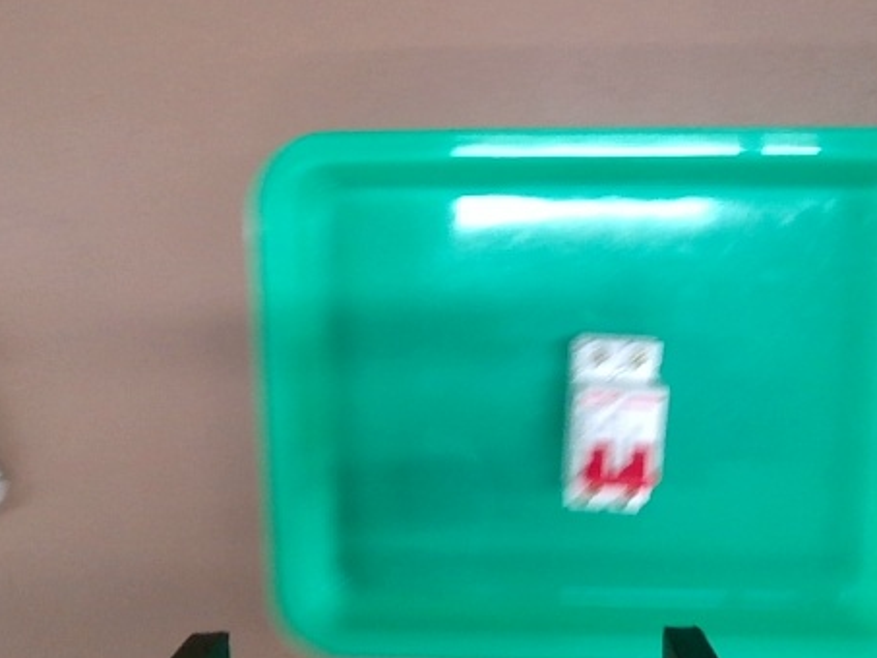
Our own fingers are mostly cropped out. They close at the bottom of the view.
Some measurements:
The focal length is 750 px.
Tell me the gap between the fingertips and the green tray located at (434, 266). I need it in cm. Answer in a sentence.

Right now, the green tray located at (434, 266) is 24.6 centimetres from the gripper tips.

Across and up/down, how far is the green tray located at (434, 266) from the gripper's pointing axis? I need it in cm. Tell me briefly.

Go 1.8 centimetres left and 8.7 centimetres up.

